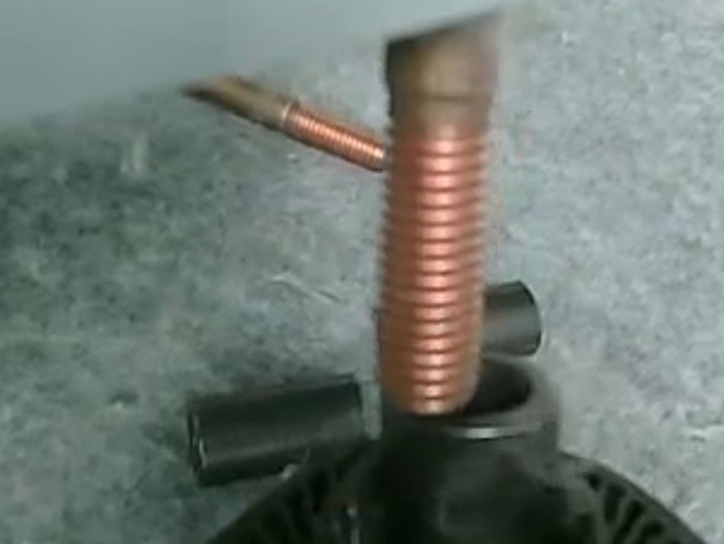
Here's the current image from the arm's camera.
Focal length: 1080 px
[request] Okay, how far behind the spot at 472,99 does the spot at 616,338 sit? Roughly is fine.
[reply] Close to 16 cm.
[request] Estimate depth: the spot at 376,215. Roughly is fine.
[reply] It's about 28 cm away.
[request] Where along the depth axis is the spot at 588,521, counting from the camera? Roughly is fine.
[reply] It's about 11 cm away.
